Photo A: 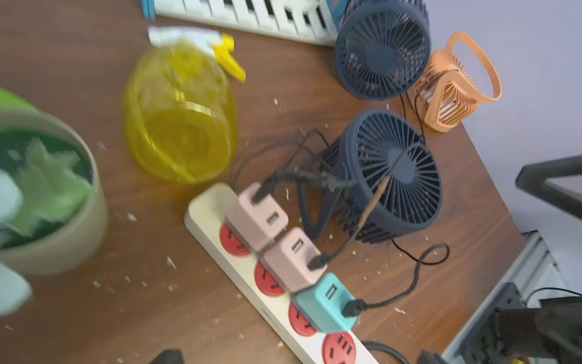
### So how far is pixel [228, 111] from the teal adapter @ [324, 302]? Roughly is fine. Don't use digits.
seven inches

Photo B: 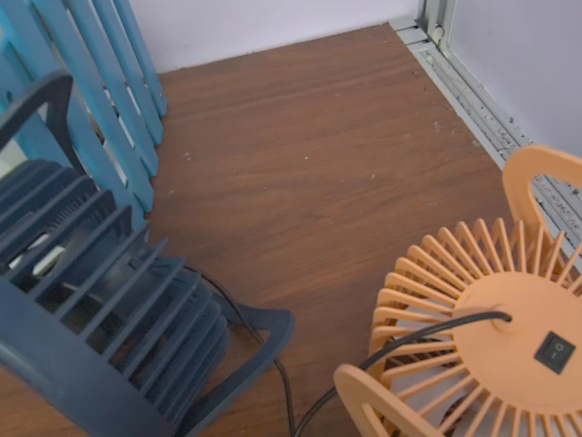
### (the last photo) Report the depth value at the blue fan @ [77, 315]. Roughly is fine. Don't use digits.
six inches

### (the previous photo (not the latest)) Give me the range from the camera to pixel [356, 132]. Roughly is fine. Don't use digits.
ten inches

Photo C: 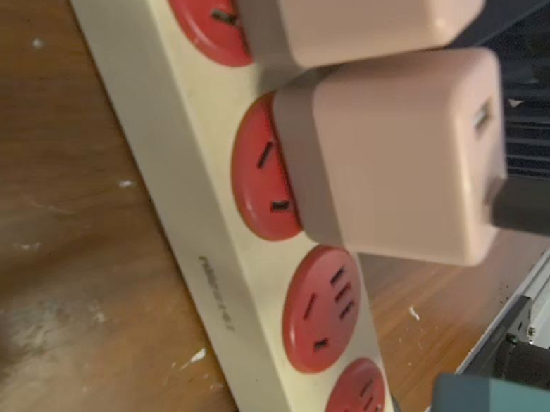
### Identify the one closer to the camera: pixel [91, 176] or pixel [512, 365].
pixel [91, 176]

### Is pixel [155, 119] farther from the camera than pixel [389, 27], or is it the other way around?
pixel [155, 119]

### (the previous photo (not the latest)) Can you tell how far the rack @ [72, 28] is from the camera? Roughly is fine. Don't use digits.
ten inches

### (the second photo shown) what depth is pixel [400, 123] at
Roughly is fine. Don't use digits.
fifteen inches

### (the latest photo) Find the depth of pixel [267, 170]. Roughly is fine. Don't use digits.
five inches

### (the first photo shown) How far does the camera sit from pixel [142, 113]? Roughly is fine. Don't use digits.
eight inches

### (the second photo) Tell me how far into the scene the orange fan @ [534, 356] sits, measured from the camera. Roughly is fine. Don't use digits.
seven inches

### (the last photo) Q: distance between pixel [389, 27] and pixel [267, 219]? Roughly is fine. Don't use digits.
two inches

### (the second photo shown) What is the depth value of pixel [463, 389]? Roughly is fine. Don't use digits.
six inches

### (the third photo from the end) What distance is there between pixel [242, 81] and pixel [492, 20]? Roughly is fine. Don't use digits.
twenty-one inches

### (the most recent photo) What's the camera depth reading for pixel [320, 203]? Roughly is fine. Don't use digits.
five inches

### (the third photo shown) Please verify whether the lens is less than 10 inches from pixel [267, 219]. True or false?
true

